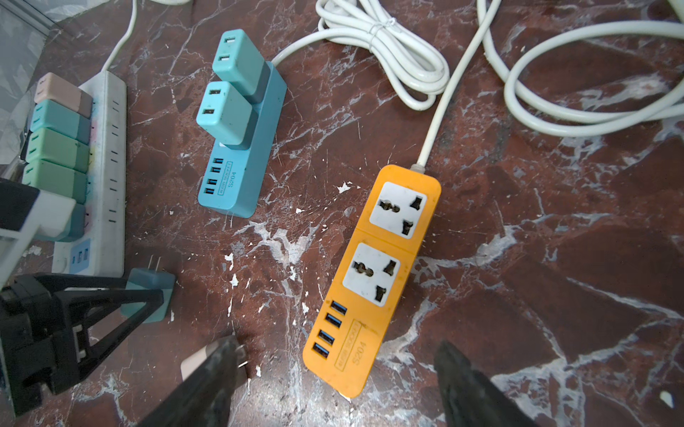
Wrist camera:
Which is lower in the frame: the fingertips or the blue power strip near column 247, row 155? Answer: The fingertips
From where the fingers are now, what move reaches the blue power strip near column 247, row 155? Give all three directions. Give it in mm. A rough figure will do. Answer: left: 88, up: 30, forward: 178
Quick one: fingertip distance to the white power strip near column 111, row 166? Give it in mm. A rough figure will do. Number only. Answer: 391
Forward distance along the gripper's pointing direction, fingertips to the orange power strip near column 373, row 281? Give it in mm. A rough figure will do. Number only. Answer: 77
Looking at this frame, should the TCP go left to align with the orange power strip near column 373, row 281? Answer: No
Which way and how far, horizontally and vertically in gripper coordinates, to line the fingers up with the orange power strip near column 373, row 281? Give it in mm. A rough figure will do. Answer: right: 28, down: 33
